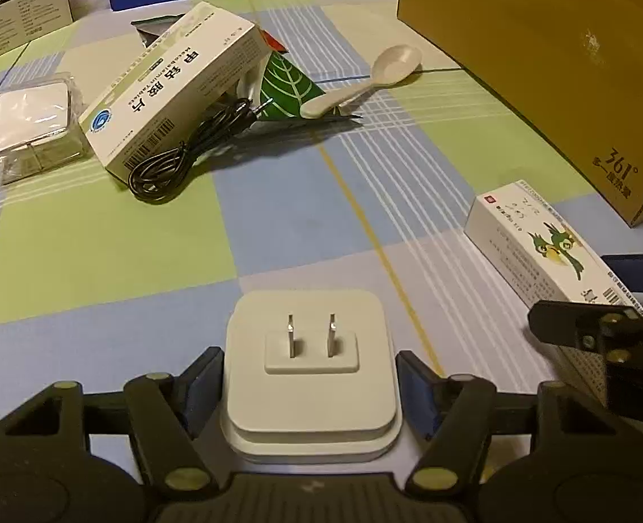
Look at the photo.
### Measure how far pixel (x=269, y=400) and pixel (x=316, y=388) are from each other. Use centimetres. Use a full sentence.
Pixel (x=269, y=400) and pixel (x=316, y=388) sit about 1.5 centimetres from each other.

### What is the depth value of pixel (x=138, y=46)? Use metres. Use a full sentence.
Seen from the camera, pixel (x=138, y=46) lies at a depth of 0.357 metres.

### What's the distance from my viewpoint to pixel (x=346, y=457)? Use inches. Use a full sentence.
Along the camera's viewing axis, pixel (x=346, y=457) is 5.1 inches out.

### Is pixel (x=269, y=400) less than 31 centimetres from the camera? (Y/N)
Y

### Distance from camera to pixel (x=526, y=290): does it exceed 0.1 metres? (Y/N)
Y

